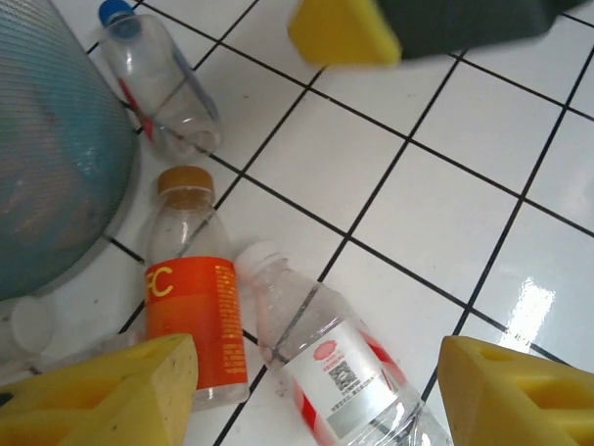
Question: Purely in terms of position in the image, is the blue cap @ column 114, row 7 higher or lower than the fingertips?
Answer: In the image, the blue cap @ column 114, row 7 appears higher than the fingertips.

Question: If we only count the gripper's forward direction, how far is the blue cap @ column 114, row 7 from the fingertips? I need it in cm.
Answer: Still 30.0 cm.

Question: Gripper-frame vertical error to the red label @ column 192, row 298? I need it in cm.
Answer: Move the gripper 7.1 cm down.

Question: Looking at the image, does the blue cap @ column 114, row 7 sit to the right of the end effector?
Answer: No.

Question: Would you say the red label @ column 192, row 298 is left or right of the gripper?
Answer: For the red label @ column 192, row 298, it's left.

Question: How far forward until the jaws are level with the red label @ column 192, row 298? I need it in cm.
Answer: Around 10.9 cm to go.

